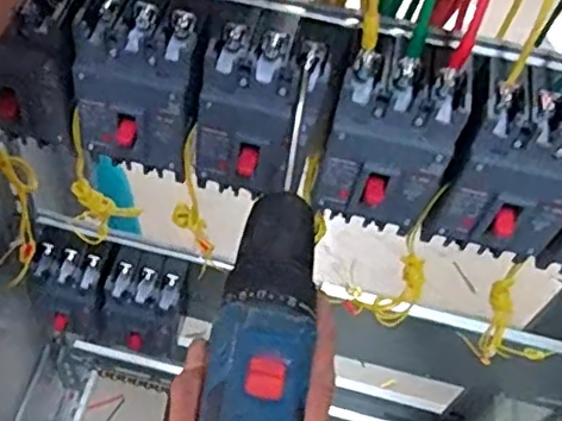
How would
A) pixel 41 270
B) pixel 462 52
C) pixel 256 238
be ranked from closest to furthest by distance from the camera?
pixel 256 238
pixel 462 52
pixel 41 270

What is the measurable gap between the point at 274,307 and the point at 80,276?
42.6 centimetres

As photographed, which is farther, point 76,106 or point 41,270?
point 41,270

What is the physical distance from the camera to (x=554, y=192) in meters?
0.440

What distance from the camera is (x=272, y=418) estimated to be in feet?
0.980

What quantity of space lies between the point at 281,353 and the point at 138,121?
0.691ft

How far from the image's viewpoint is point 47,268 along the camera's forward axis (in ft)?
2.274

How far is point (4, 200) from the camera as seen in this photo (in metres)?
0.683

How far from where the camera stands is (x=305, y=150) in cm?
44.2

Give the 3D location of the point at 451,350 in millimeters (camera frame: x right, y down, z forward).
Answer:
(198, 165, 834)

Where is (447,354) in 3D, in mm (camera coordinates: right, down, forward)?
(193, 172, 838)

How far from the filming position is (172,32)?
43.4cm

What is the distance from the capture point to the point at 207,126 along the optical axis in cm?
45.1

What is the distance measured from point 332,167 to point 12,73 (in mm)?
217

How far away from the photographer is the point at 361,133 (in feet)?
1.429

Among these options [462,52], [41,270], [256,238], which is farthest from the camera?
[41,270]

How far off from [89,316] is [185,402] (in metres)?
0.396

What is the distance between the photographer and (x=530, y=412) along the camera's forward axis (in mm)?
980

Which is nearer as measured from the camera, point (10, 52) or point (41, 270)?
point (10, 52)

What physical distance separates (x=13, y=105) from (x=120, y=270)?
274 millimetres

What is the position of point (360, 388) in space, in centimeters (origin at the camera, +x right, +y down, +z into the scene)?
(13.8, 32.0, 125.2)

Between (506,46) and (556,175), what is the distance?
0.086 metres
